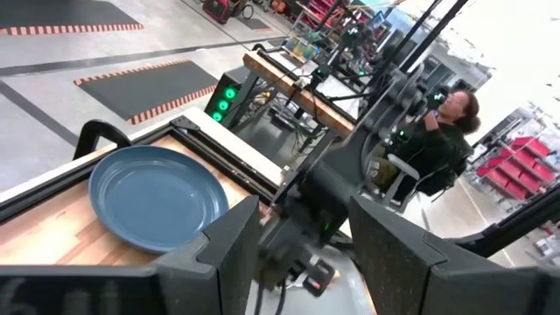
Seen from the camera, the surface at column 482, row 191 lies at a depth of 17 feet.
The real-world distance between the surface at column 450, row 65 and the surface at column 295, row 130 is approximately 12 feet.
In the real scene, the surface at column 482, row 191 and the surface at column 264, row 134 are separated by 15 feet, point to point.
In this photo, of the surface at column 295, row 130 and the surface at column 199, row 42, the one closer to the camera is the surface at column 295, row 130.
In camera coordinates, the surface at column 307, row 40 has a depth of 7 feet.
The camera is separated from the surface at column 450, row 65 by 16 feet.
